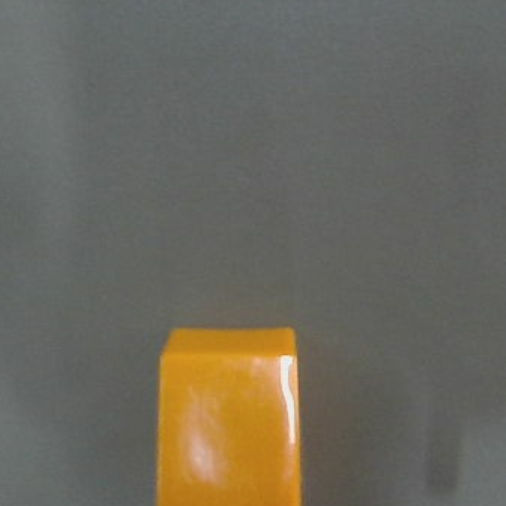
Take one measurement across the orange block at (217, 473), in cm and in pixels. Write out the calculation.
Physical size ≈ 3.1 cm
Edges: (157, 473), (300, 473)
Apparent size = 300 − 157 = 143 px
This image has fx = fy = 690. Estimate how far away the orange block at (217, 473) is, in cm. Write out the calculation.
Depth = focal length × physical size ÷ apparent size = 690 × 3.1 ÷ 143 = 15.0 cm
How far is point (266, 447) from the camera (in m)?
0.15
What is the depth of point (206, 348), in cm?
16.0
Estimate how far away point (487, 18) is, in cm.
15.5
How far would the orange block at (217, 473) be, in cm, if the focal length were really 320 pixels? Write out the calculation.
Depth = focal length × physical size ÷ apparent size = 320 × 3.1 ÷ 143 = 6.9 cm
